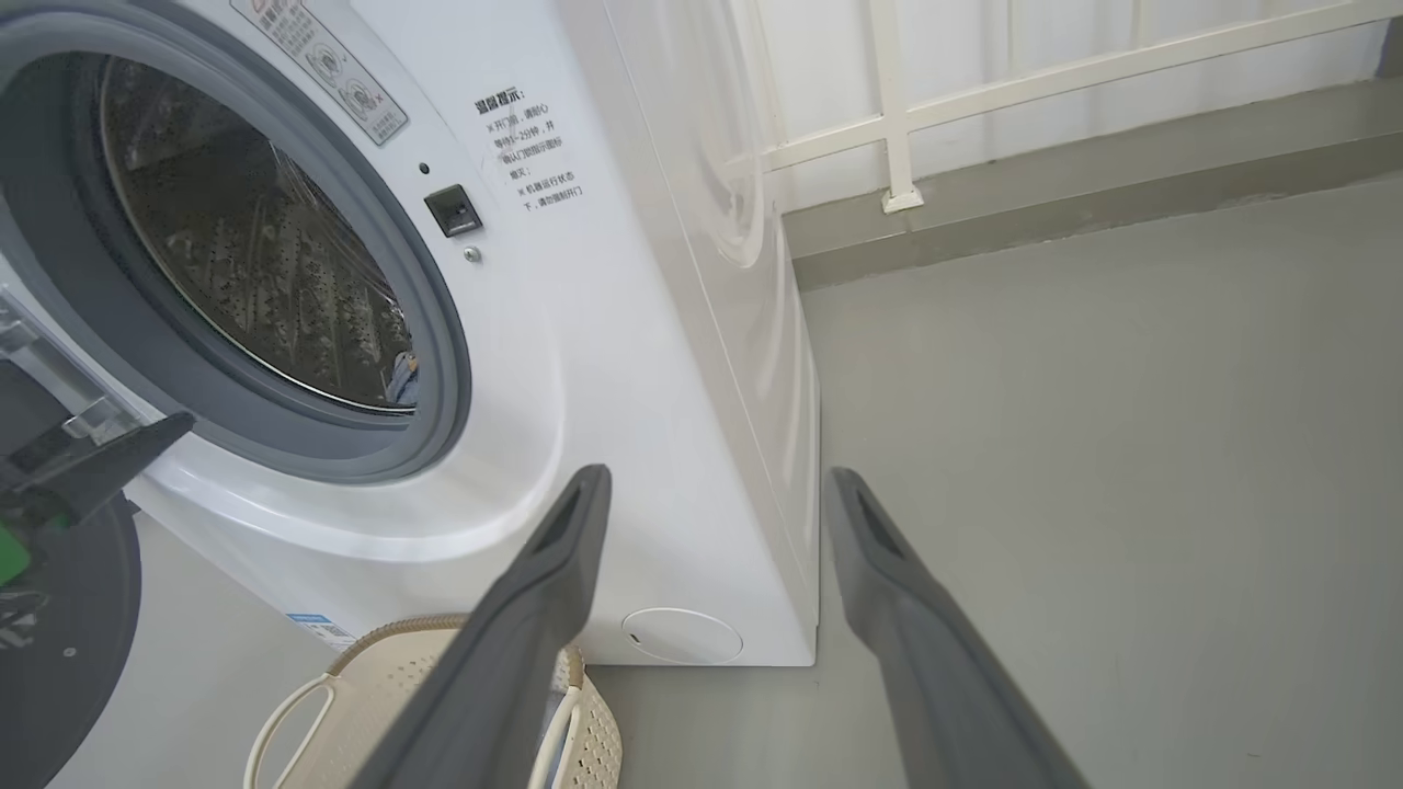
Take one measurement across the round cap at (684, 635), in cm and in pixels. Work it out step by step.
True size ≈ 10.4 cm
Edge pixels: (621, 627), (743, 644)
Size in the image = √((743 - 621)² + (644 - 627)²) = 123 px
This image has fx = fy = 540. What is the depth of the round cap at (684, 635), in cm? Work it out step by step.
Depth = focal length · true size / size in the image = 540 · 10.4 / 123 = 45.7 cm
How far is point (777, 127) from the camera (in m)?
0.919
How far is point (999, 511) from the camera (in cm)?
53.2
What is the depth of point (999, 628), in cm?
44.9
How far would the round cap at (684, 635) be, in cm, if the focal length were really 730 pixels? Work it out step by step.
Depth = focal length · true size / size in the image = 730 · 10.4 / 123 = 61.7 cm
